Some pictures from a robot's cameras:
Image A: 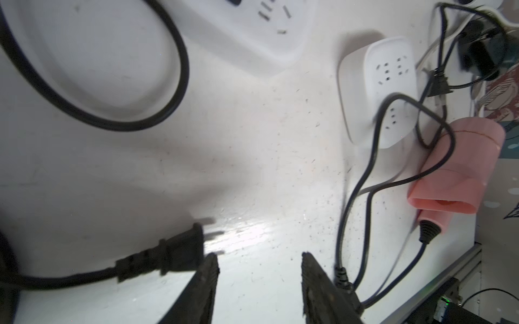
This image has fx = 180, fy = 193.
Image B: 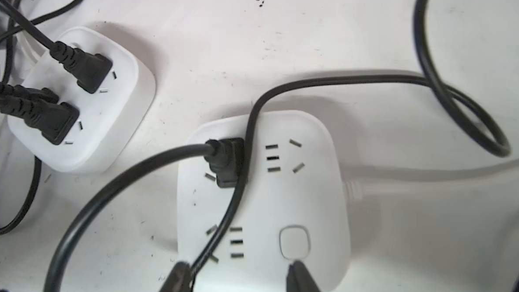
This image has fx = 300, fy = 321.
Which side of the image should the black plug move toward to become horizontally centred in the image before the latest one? right
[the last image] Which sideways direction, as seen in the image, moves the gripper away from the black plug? right
